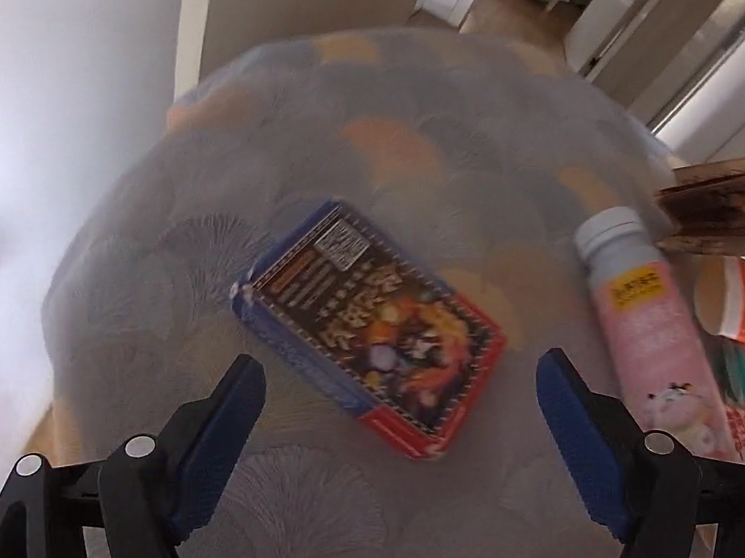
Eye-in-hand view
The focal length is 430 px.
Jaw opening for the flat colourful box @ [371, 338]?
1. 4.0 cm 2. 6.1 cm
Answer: 2
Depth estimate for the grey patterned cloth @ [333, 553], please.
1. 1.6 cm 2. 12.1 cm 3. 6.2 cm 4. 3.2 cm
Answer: 2
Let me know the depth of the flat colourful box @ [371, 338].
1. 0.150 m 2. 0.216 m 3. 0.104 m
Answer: 1
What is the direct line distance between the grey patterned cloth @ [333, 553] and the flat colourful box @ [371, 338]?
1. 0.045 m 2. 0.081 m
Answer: 2
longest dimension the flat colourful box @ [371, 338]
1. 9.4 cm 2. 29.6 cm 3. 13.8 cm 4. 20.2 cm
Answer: 1
